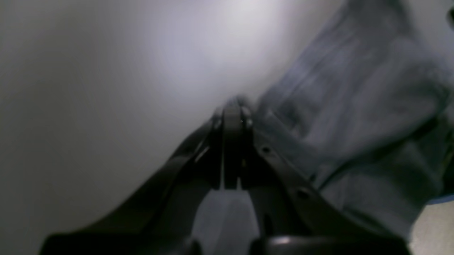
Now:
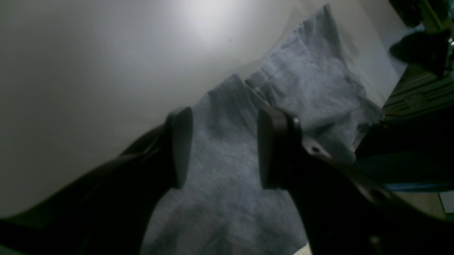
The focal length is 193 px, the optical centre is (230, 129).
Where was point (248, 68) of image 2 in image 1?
[268, 78]
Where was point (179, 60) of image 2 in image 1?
[183, 86]
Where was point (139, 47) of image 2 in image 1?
[141, 81]
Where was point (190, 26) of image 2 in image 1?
[196, 44]
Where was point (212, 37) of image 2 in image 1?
[222, 50]
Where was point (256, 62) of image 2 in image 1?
[281, 68]
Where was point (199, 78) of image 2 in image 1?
[206, 102]
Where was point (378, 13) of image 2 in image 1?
out of view
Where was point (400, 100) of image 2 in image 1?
out of view
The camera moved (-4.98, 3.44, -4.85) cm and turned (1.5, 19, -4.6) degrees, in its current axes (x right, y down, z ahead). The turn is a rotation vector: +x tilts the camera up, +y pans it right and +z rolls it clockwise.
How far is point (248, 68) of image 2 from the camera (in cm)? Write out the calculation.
In image 1: (268, 78)
Lens distortion: small
With the camera's turn undone = (268, 78) rotated by (-1.5, -19, 4.6) degrees = (207, 85)
Shift in x = 207 - 248 = -41 px
Pixels from centre = 207 - 230 = -23 px
Depth = (focal length × move right - pixels from centre × move ahead) / shift = (193 × (-4.98) - (-23) × (-4.85)) / (-41) = (-961.14 - 111.55) / (-41) = -1072.69 / (-41) = 26.2 cm
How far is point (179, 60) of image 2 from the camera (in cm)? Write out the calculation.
In image 1: (183, 86)
Lens distortion: small
With the camera's turn undone = (183, 86) rotated by (-1.5, -19, 4.6) degrees = (111, 78)
Shift in x = 111 - 179 = -68 px
Pixels from centre = 111 - 230 = -119 px
Depth = (focal length × move right - pixels from centre × move ahead) / shift = (193 × (-4.98) - (-119) × (-4.85)) / (-68) = (-961.14 - 577.15) / (-68) = -1538.29 / (-68) = 22.6 cm
